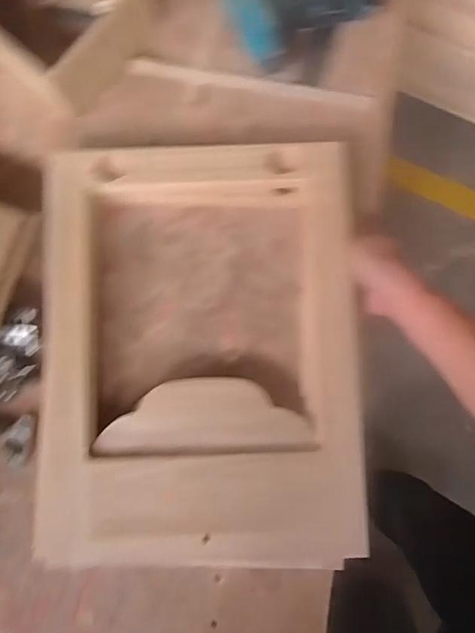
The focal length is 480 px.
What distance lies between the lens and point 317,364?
1.835ft

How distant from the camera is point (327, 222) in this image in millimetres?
570

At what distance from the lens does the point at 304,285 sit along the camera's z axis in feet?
1.910

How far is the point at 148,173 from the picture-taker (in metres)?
0.589

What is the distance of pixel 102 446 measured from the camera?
1.848ft

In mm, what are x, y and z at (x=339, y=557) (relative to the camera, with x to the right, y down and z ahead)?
(115, 272, 556)

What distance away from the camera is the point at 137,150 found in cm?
58.4

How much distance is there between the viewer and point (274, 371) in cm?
59.2

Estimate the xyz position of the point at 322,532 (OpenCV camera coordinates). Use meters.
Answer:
(0.097, 0.245, 0.559)

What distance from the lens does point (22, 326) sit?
58.5 cm

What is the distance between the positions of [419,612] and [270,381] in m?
0.486

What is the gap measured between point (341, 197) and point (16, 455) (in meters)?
0.498

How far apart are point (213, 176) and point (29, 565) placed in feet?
1.693

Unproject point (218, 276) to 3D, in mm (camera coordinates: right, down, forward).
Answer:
(-24, -51, 612)

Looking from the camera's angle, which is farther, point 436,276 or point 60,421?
point 436,276

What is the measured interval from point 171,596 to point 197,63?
65.9 cm

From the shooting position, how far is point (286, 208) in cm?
58.8

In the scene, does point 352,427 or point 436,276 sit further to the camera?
point 436,276

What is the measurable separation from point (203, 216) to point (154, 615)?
48.0cm

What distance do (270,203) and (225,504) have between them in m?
0.361
